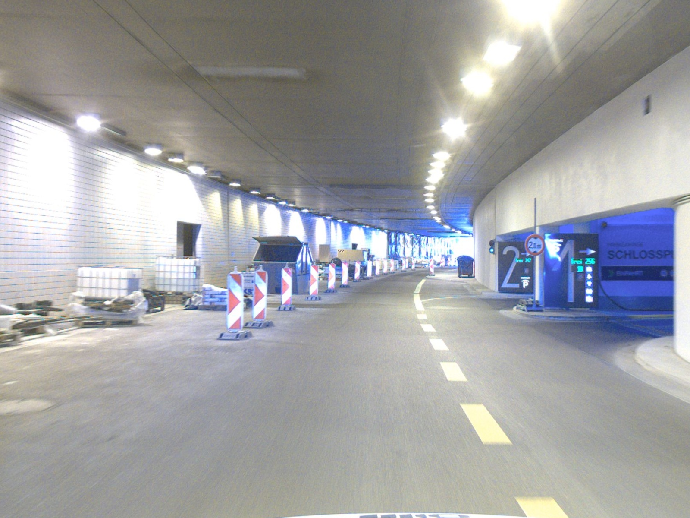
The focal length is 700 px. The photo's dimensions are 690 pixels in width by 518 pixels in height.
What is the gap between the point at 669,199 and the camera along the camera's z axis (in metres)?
10.9

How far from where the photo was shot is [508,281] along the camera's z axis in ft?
95.5

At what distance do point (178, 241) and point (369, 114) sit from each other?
39.6ft

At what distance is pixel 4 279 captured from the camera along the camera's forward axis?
13642mm

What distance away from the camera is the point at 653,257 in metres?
19.1

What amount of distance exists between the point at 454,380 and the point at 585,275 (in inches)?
458

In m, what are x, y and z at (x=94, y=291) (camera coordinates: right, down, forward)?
(-5.68, 0.70, 16.12)

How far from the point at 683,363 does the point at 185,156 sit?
1637 cm

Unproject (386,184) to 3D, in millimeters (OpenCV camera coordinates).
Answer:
(1765, -3032, 29541)

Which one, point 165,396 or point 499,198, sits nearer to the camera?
point 165,396

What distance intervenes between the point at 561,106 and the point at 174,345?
856 cm

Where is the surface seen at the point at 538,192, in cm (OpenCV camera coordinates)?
(559, -184, 1985)

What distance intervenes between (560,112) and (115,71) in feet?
28.4

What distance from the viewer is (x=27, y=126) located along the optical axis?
14.7 m

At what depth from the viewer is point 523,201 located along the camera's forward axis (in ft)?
73.9

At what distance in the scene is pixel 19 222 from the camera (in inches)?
564

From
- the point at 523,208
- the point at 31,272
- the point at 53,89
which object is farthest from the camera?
the point at 523,208

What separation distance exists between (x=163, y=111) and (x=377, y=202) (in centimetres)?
2553

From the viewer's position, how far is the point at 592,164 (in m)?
14.4

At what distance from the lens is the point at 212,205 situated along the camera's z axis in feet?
93.5

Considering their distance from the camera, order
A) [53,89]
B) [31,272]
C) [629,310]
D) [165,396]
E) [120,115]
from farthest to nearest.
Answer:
[629,310] → [120,115] → [31,272] → [53,89] → [165,396]

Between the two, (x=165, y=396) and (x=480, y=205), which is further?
(x=480, y=205)

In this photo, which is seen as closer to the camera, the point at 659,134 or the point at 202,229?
the point at 659,134
